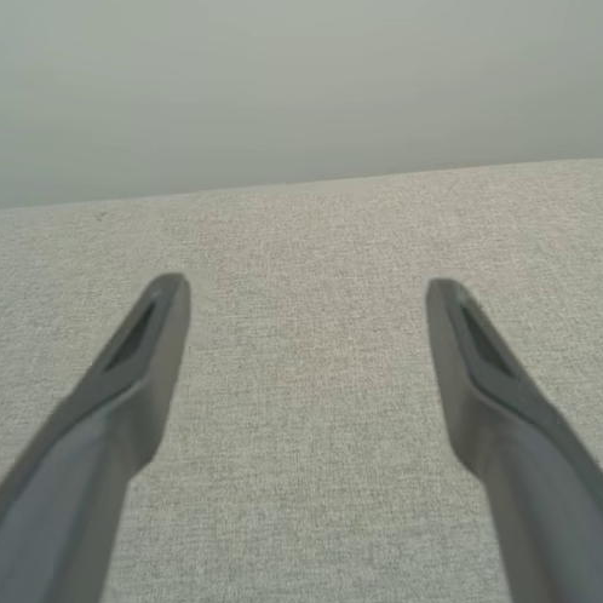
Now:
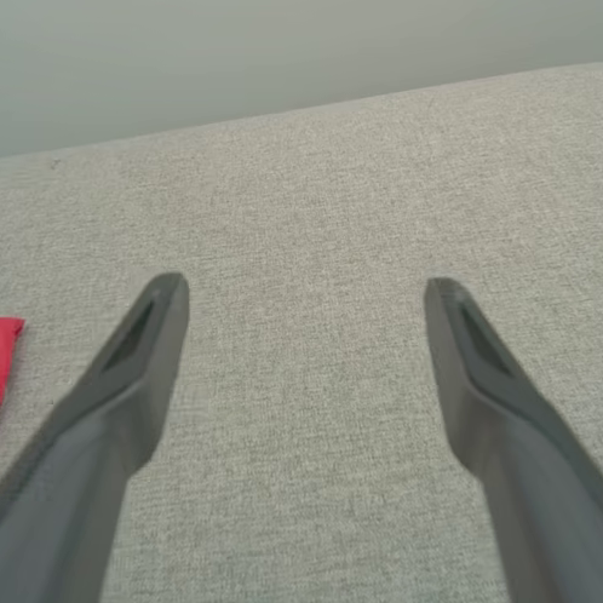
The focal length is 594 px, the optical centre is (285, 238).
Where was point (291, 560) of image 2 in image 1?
[316, 598]
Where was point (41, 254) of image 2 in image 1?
[90, 301]
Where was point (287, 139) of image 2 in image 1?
[317, 210]
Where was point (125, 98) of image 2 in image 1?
[160, 154]
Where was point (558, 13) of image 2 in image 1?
[569, 107]
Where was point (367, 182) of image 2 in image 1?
[390, 257]
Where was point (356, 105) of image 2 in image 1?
[381, 183]
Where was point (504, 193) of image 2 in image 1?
[515, 277]
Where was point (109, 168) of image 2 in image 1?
[152, 225]
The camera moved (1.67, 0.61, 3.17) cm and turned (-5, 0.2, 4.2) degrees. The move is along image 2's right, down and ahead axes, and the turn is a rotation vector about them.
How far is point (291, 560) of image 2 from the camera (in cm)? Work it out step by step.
Same point in image 1: (316, 598)
Lens distortion: small
Corrected for the turn = (316, 598) rotated by (5, -0.2, -4.2) degrees = (336, 528)
Shift in x = 336 − 291 = 45 px
Pixels from centre = 336 − 285 = 51 px
Depth = (focal length × move right − pixels from centre × move ahead) / shift = (594 × 1.67 − 51 × 3.17) / 45 = (991.98 − 161.67) / 45 = 830.31 / 45 = 18.5 cm
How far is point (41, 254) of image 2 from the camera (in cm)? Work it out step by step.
Same point in image 1: (90, 301)
Lens distortion: small
Corrected for the turn = (90, 301) rotated by (5, -0.2, -4.2) degrees = (92, 263)
Shift in x = 92 − 41 = 51 px
Pixels from centre = 92 − 285 = -193 px
Depth = (focal length × move right − pixels from centre × move ahead) / shift = (594 × 1.67 − (-193) × 3.17) / 51 = (991.98 − (-611.81)) / 51 = 1603.79 / 51 = 31.4 cm
